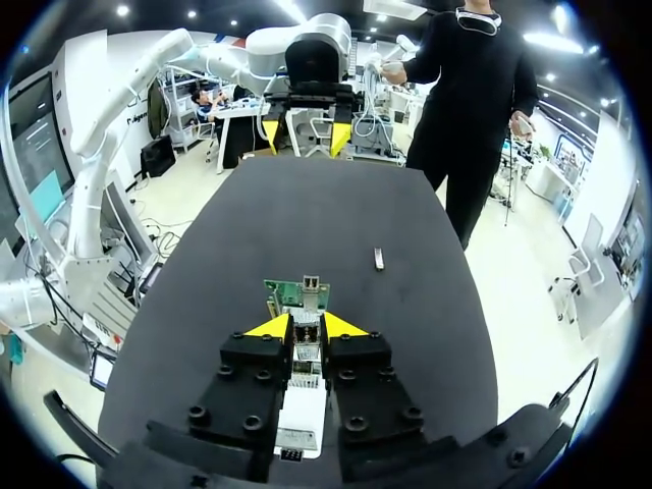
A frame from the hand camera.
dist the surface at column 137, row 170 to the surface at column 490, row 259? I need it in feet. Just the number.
16
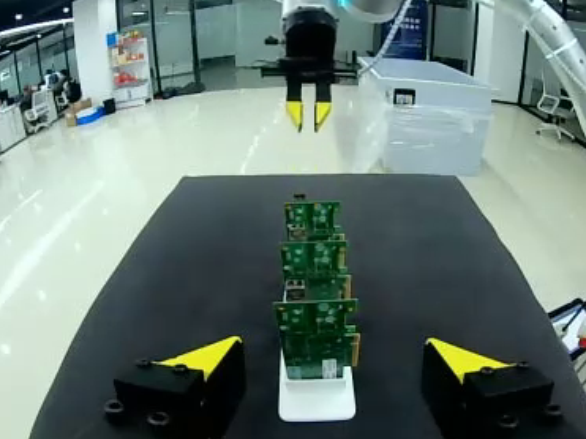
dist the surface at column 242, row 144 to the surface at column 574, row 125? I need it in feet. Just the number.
17
